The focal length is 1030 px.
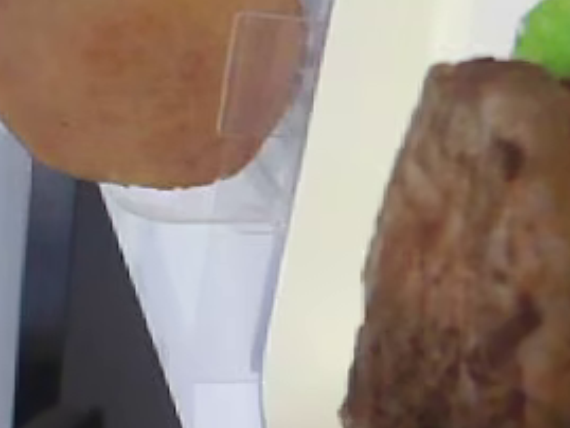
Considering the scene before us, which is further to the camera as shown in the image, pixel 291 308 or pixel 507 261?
pixel 291 308

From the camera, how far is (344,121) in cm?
26.3

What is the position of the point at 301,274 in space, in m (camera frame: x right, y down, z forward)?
(0.005, 0.017, 0.282)

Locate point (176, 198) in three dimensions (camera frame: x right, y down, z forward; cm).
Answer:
(-3.5, -0.5, 34.2)

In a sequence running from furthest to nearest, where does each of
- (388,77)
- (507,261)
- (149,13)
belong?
(149,13)
(388,77)
(507,261)

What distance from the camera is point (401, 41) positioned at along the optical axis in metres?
0.252

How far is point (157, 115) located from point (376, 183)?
8.5 centimetres

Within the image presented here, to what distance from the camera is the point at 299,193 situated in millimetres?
273

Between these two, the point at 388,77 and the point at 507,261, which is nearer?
the point at 507,261

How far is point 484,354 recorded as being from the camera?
117 millimetres

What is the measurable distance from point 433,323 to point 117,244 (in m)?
0.555

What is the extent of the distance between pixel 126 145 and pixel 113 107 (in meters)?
0.013

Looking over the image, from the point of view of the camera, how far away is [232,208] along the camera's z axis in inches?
13.45

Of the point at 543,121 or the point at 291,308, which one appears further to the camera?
the point at 291,308

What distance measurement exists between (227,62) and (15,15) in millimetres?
61

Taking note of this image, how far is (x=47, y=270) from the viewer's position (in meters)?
0.902

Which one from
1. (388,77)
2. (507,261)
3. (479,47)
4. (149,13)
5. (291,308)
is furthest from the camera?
(149,13)

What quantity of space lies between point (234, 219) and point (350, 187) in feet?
0.268

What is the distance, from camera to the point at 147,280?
0.569 m

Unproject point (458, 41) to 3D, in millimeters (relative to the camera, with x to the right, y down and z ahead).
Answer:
(40, -40, 238)

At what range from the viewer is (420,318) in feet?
0.455

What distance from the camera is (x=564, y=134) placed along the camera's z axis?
0.117 meters

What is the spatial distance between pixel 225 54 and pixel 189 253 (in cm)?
17.8
